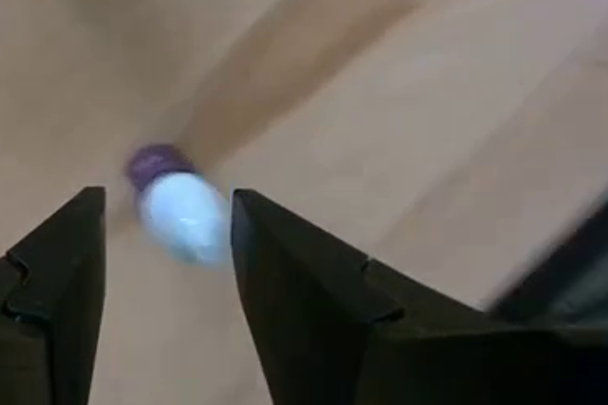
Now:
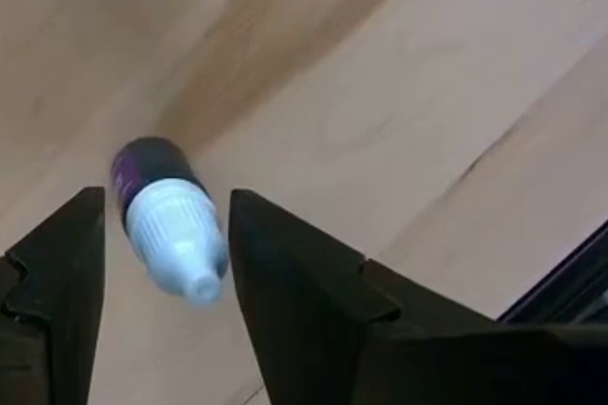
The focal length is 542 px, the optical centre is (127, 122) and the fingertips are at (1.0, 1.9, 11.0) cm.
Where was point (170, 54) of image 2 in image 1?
[185, 85]
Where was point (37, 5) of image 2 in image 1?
[74, 48]
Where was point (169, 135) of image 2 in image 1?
[179, 145]
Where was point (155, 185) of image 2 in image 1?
[167, 178]
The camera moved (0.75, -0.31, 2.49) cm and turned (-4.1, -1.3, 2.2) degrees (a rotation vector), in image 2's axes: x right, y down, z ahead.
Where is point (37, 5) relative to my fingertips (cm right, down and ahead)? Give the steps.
Match in image 1: (74, 48)
Lens distortion: small
Without the rotation = (74, 48) rotated by (4.1, 1.3, -2.2) degrees = (82, 10)
Parallax in x = 82 - 37 = 45 px
Pixels from centre = 82 - 127 = -45 px
Depth = (focal length * move right - pixels from centre * move ahead) / parallax = (542 * 0.75 - (-45) * 2.49) / 45 = (406.5 - (-112.05)) / 45 = 518.55 / 45 = 11.5 cm
Right of the camera = (x - centre x) * depth / focal length = (37 - 127) * 11.5 / 542 = -1.9 cm
Down from the camera = (y - centre y) * depth / focal length = (5 - 122) * 11.5 / 542 = -2.5 cm
From the fingertips = (right, down, depth) - fingertips = (-1.9, -2.5, 11.5) - (1.0, 1.9, 11.0) = (-2.9, -4.4, 0.5) cm
Between the fingers? no
